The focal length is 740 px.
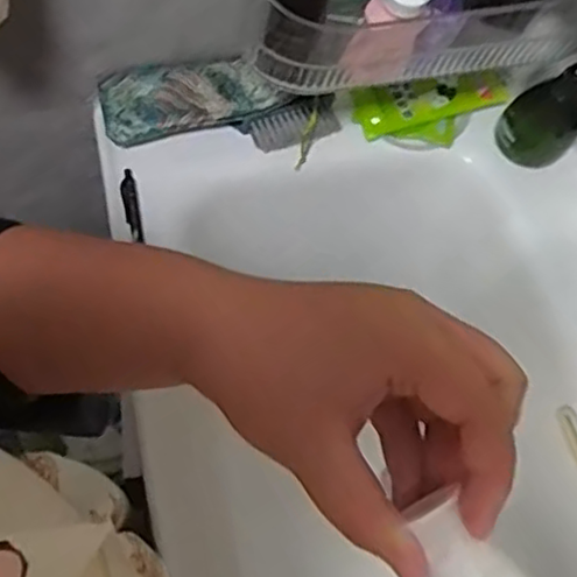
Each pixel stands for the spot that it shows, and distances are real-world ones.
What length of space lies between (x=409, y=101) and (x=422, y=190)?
0.294 feet

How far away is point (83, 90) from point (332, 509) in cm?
54.0

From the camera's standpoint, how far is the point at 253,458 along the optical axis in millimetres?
609

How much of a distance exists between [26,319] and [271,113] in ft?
1.490

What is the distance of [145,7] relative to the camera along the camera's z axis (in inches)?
24.56

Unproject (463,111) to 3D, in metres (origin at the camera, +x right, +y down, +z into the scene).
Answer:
(0.173, -0.179, 0.755)

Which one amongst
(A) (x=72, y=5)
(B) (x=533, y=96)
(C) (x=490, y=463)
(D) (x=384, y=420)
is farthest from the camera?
(B) (x=533, y=96)

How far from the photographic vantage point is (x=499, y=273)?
0.761 m

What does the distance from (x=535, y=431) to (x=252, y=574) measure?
0.297m

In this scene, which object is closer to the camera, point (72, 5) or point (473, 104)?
point (72, 5)

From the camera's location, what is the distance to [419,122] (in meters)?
0.746

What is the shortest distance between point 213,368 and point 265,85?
475 mm

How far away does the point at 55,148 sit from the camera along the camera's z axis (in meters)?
0.757

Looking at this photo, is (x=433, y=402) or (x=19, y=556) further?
(x=433, y=402)

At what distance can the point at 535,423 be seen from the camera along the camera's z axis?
0.734 meters

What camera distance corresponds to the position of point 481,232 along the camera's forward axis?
2.506ft

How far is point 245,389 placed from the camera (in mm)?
268

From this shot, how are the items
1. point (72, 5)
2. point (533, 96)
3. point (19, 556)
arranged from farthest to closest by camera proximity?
point (533, 96) > point (72, 5) > point (19, 556)

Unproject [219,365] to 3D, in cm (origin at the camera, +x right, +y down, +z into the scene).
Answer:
(-2.6, 2.7, 27.3)

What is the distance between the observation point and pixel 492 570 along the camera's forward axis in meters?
0.255

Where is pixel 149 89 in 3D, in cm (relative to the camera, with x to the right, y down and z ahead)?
(-13.1, -18.8, 67.2)

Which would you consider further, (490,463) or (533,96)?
(533,96)

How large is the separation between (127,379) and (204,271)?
5.7cm
